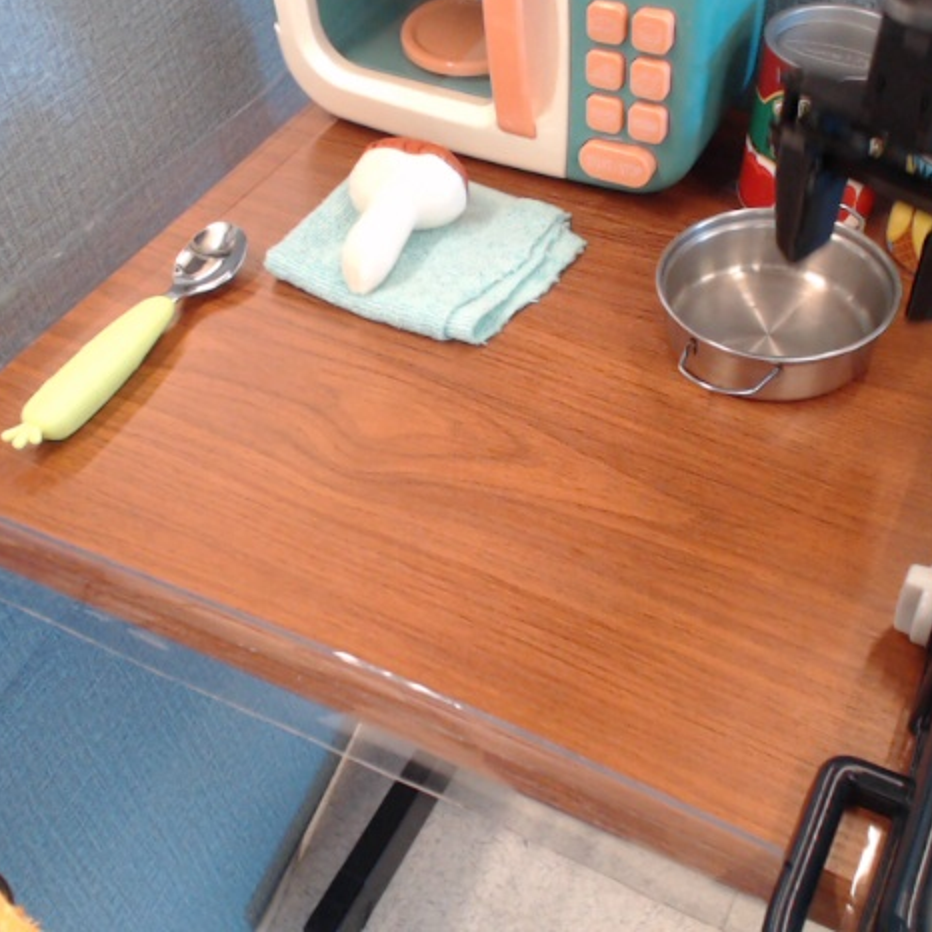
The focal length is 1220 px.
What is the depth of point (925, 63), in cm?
37.8
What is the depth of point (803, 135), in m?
0.428
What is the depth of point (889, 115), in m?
0.398
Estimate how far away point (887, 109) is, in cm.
39.7
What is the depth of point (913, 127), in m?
0.394
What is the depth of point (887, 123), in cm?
40.0
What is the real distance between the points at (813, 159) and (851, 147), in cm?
1.6
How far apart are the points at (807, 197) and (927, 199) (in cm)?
4.4
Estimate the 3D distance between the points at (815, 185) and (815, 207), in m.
0.012
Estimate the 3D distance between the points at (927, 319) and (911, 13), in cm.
10.8
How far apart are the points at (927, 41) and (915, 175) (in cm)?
6.2
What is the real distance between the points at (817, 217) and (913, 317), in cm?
5.3
